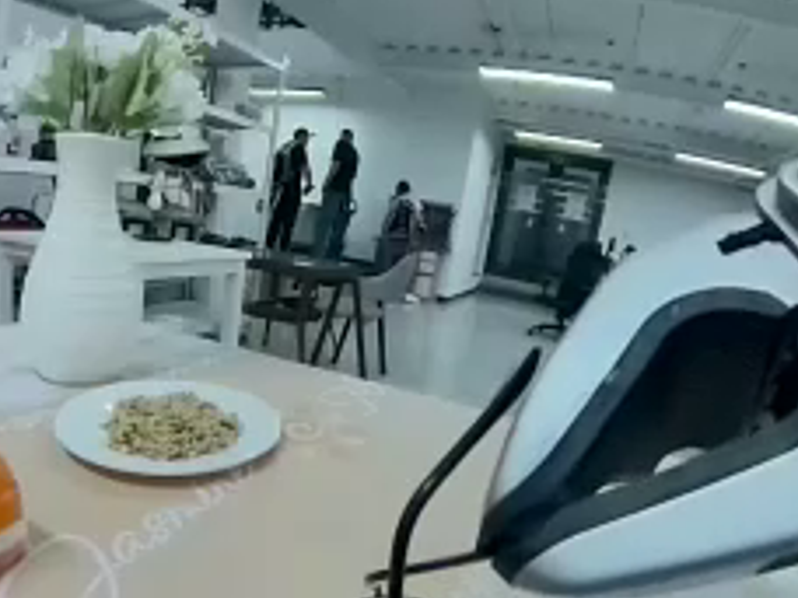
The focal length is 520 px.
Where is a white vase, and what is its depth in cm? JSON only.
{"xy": [75, 309], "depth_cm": 38.0}
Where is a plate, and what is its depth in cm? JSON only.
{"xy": [82, 428], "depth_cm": 31.3}
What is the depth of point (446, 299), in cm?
491.9
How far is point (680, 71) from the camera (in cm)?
414.0
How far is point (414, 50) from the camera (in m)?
4.60
